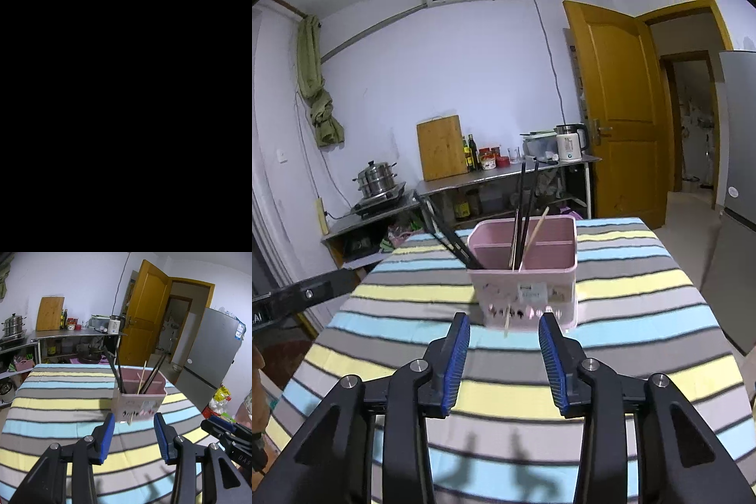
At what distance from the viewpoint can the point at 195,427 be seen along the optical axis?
0.367 metres

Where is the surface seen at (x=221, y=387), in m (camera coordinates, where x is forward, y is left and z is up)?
(1.110, -1.163, -0.096)

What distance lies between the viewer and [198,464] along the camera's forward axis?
0.783 ft

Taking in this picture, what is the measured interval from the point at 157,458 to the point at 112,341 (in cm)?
168.5

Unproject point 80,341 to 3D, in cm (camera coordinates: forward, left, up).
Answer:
(157.4, 65.9, 53.4)

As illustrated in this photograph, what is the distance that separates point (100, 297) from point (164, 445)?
1881 millimetres

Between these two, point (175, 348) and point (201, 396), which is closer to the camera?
point (201, 396)

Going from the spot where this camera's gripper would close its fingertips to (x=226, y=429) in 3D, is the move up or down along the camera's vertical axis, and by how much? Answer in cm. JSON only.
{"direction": "down", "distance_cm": 3.1}

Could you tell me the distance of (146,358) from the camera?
2340 millimetres

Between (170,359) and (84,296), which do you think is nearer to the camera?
(84,296)

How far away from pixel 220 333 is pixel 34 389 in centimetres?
147.2

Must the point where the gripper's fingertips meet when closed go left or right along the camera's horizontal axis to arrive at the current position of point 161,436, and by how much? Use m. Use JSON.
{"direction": "right", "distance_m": 0.019}

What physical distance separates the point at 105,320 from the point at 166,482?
167.3 centimetres

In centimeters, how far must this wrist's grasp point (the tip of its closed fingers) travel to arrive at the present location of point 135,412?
22.8

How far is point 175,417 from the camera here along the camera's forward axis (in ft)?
1.314

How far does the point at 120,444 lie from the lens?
10.97 inches

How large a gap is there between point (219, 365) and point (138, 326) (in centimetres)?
129.0

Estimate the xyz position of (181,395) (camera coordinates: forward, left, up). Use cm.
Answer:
(53.3, -26.9, -8.3)

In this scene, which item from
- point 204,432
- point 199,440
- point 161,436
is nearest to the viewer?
point 161,436

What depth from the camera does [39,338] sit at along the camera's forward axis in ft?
2.867

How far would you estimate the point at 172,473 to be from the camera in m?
0.217

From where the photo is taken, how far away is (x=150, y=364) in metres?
2.794

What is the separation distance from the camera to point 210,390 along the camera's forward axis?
1055 millimetres

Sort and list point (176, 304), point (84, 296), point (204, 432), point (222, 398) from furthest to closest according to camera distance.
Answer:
point (176, 304), point (84, 296), point (222, 398), point (204, 432)

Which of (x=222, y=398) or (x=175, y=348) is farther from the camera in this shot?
(x=175, y=348)

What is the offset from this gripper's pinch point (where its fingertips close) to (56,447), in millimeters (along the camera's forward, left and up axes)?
(-65, 58, -5)

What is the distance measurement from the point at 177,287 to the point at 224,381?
2878 mm
